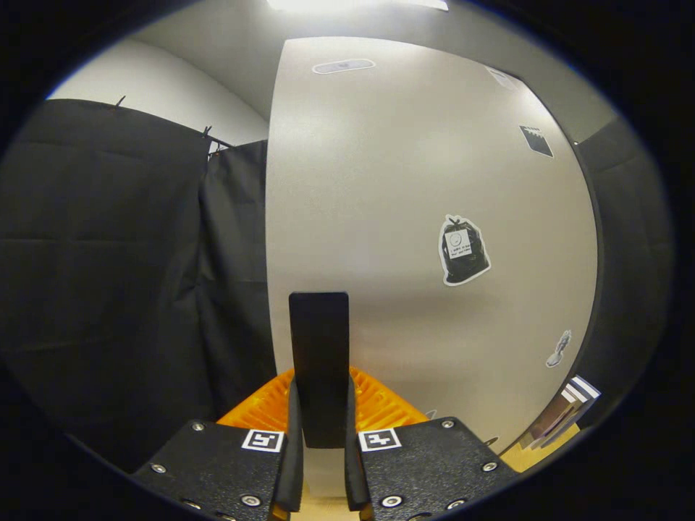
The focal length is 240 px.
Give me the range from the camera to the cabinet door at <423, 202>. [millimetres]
141 mm.
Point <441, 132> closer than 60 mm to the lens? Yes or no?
No.
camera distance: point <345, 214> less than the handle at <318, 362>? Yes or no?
No.
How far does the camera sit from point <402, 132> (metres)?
0.142 m.
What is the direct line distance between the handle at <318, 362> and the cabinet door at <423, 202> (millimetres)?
123 mm.
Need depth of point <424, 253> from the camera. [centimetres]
14.1 cm.
